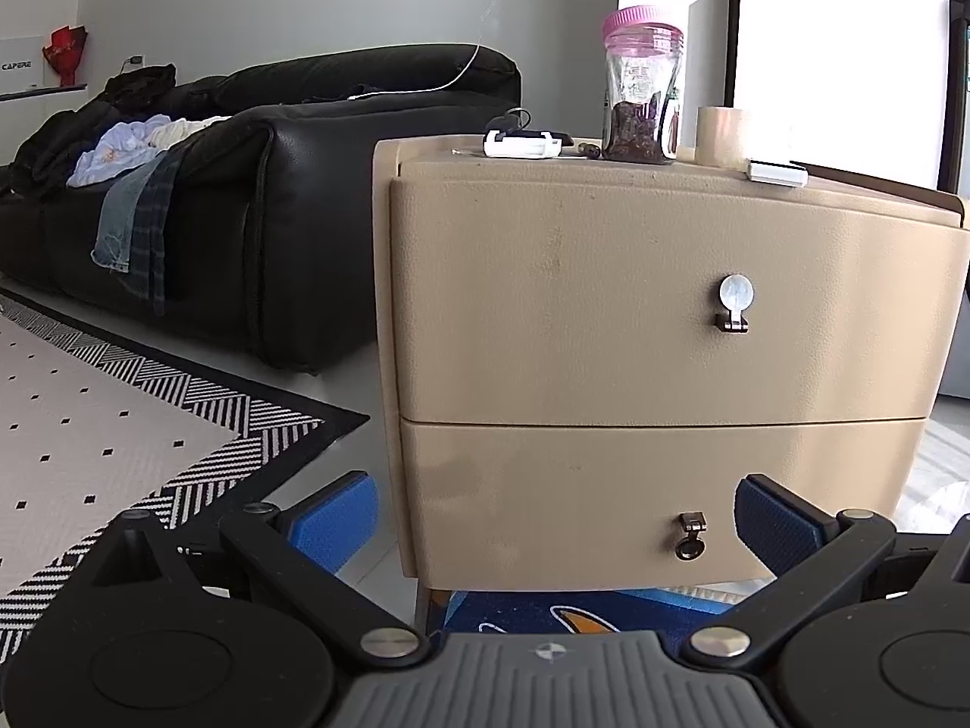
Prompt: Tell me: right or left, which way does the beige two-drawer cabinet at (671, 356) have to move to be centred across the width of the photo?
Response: Left

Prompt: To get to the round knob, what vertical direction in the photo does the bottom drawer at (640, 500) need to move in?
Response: Up

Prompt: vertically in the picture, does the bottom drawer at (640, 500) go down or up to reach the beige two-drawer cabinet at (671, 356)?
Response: Up

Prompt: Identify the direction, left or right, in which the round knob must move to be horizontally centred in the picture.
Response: Left

